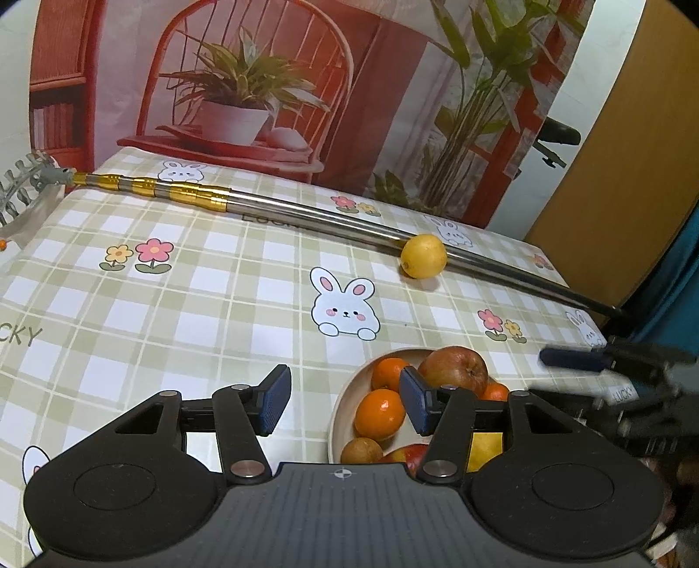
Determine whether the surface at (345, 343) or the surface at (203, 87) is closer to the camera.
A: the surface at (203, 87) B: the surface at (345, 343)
B

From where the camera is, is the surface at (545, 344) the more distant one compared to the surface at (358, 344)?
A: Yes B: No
A

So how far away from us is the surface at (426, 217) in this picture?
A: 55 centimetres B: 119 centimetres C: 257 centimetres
A

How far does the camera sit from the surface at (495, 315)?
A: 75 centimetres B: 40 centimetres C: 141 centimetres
B

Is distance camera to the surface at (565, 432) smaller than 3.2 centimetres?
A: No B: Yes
A

